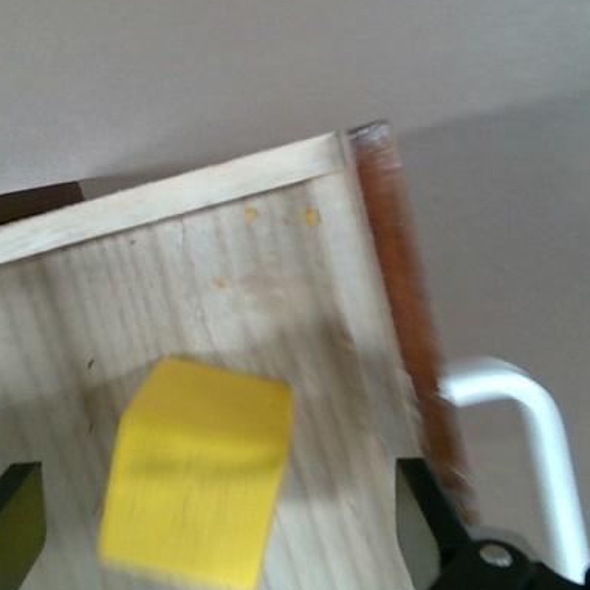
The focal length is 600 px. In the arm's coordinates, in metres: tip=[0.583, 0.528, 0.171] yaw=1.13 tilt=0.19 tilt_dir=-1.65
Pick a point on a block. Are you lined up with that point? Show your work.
Block: at (198, 474)
Going straight down, the gripper lands at: (221, 471)
Error right in the image ≈ -0.002 m
Error up in the image ≈ 0.008 m
Image right, in the arm's axes = (cos(yaw), sin(yaw)) = (cos(1.13), sin(1.13)) = (0.427, 0.904)
Image up, in the arm's axes = (-sin(yaw), cos(yaw)) = (-0.904, 0.427)
Move = error right × image right + error up × image up = -0.002 × (0.427, 0.904) + 0.008 × (-0.904, 0.427) = (-0.008, 0.002) m
Target = tip + move = (0.583, 0.528) + (-0.008, 0.002) = (0.575, 0.530) m
Distance to move = √((-0.008)² + 0.002²) = 0.008 m
Lined up (within 0.02 m)? 0.008 < 0.02, so yes
